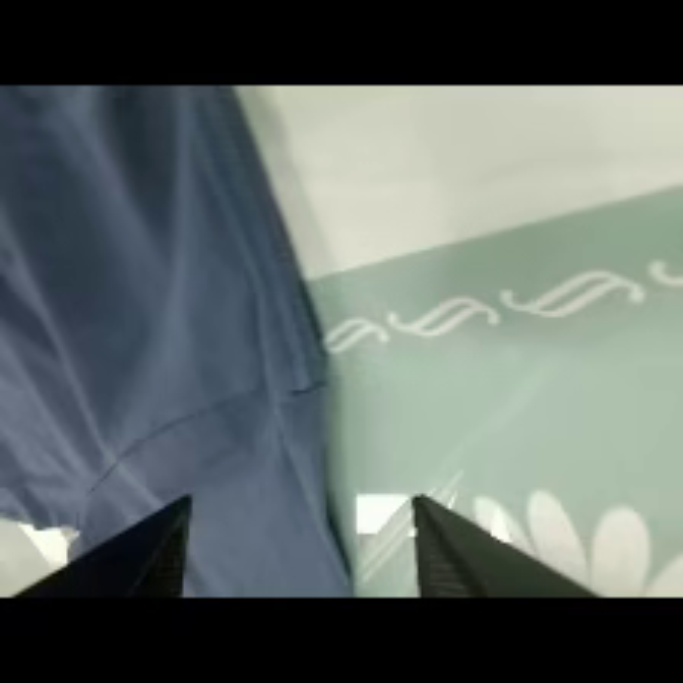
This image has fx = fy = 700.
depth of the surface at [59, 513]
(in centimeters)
42.7 centimeters.
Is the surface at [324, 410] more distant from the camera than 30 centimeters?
No.
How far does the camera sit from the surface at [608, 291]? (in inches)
6.4 inches.
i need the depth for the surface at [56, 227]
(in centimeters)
28.7 centimeters.
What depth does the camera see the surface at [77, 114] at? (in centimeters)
24.7 centimeters.
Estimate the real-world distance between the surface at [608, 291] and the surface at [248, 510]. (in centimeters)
18.3 centimeters.
